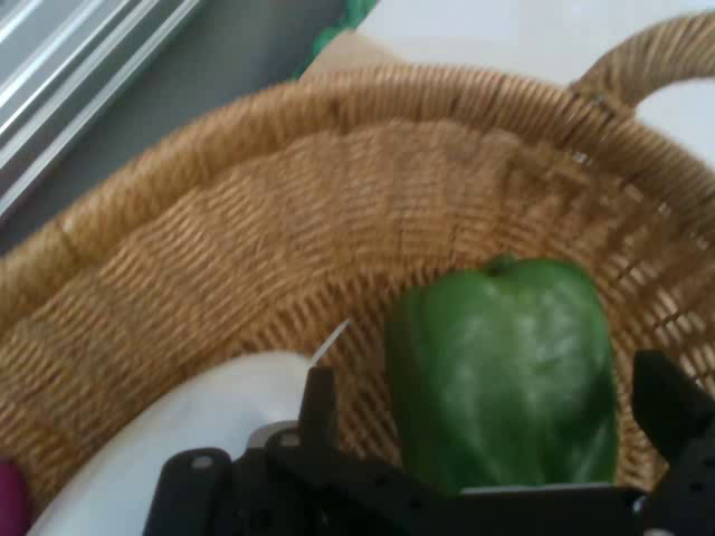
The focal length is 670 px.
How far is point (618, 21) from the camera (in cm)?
36.6
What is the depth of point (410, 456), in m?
0.224
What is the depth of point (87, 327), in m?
0.242
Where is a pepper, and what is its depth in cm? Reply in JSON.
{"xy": [502, 369], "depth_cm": 20.5}
